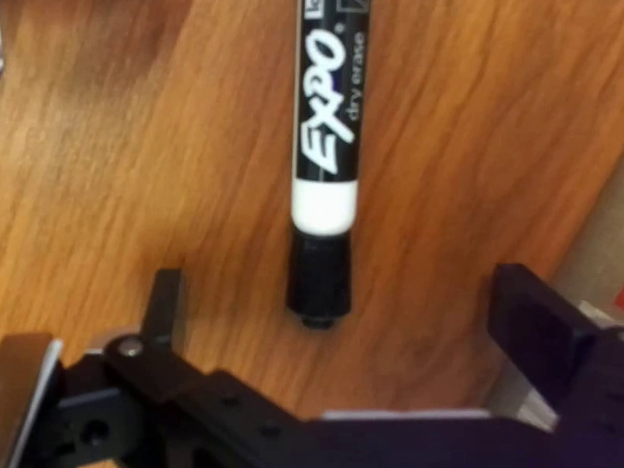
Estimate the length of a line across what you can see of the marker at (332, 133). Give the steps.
Real span ~ 1.6 cm
Edges: (295, 132), (359, 135)
Span in pixels = sqrt((359 - 295)**2 + (135 - 132)**2) = 64 px
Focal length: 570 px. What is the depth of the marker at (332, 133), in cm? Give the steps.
Depth = focal length * real span / span in pixels = 570 * 1.6 / 64 = 14.2 cm
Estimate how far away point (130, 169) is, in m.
0.155
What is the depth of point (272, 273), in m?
0.164
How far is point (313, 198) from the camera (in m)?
0.146
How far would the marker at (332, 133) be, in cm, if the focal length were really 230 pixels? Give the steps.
Depth = focal length * real span / span in pixels = 230 * 1.6 / 64 = 5.8 cm
